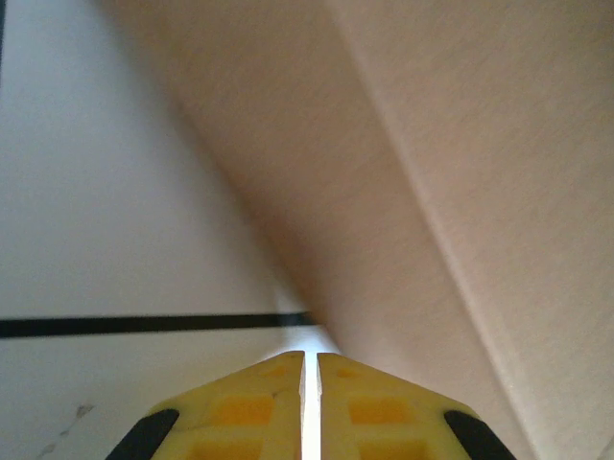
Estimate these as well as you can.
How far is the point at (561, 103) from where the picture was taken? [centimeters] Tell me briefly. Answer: The point at (561, 103) appears at a camera distance of 14.9 centimeters.
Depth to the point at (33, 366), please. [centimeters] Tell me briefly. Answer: The point at (33, 366) appears at a camera distance of 7.2 centimeters.
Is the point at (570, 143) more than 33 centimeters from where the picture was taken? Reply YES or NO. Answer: NO
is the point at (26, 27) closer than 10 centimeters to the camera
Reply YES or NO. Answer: YES
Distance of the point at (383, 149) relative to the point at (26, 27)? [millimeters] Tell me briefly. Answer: The distance from the point at (26, 27) to the point at (383, 149) is 83 millimeters.
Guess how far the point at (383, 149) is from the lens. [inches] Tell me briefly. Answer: The point at (383, 149) sits 4.2 inches from the camera.
